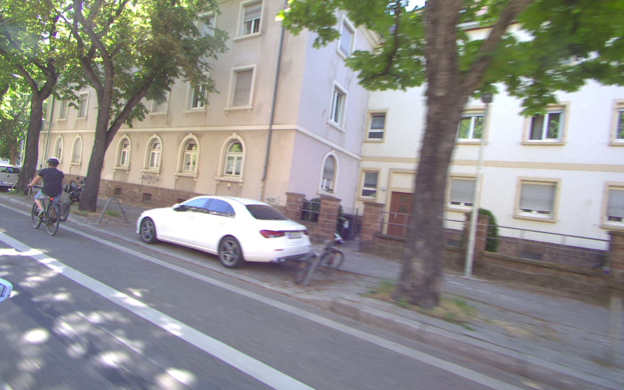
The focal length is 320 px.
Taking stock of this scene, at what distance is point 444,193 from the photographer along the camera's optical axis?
16.8ft

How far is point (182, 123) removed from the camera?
52.4ft

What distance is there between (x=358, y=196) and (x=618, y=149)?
409 inches

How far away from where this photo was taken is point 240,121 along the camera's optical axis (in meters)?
13.8

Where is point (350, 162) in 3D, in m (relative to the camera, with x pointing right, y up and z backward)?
(1.90, 2.00, -16.36)

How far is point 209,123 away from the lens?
14878mm

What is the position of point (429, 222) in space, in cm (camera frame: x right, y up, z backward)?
(184, -29, -507)

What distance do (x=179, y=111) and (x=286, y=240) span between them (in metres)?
12.4

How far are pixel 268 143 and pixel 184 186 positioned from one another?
5.56 metres

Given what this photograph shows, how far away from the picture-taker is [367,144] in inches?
673

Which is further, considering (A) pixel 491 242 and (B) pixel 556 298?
(A) pixel 491 242

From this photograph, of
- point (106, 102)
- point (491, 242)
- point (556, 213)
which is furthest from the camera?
point (556, 213)

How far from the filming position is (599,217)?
11922mm

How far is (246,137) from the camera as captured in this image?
13480mm

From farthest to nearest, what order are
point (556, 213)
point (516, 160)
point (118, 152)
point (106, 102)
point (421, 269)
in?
1. point (118, 152)
2. point (516, 160)
3. point (556, 213)
4. point (106, 102)
5. point (421, 269)

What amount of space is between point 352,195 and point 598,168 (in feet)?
32.6

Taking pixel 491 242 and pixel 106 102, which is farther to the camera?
pixel 106 102

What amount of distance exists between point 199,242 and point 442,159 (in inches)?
212

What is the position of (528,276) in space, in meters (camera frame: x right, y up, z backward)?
(5.31, -1.74, -7.93)

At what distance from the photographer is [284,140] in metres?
12.4

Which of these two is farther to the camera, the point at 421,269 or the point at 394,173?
the point at 394,173

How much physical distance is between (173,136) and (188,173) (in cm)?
215

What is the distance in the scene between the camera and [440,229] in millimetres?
5086
